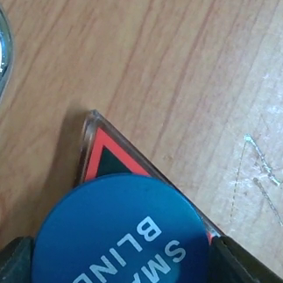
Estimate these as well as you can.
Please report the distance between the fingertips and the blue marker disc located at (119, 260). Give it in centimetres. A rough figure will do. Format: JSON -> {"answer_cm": 1}
